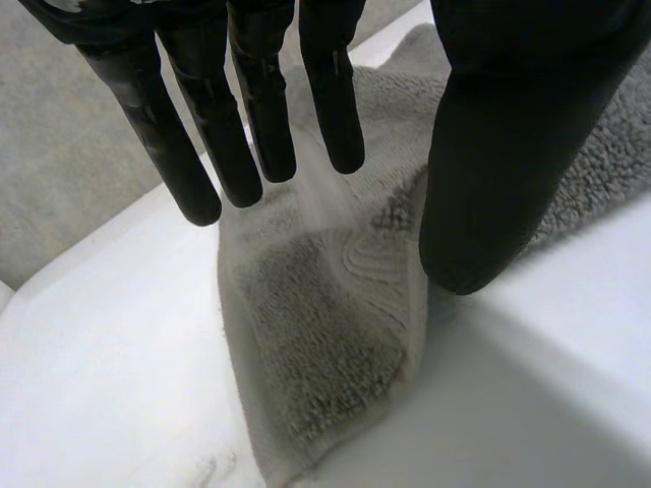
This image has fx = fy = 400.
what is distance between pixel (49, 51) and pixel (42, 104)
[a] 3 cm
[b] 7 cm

[b]

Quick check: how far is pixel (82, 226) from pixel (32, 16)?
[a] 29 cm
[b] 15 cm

[a]

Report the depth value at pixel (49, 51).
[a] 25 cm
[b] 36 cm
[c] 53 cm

[c]

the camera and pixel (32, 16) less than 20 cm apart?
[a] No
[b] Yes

[a]

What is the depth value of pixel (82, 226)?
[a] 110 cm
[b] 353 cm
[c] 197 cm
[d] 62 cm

[d]

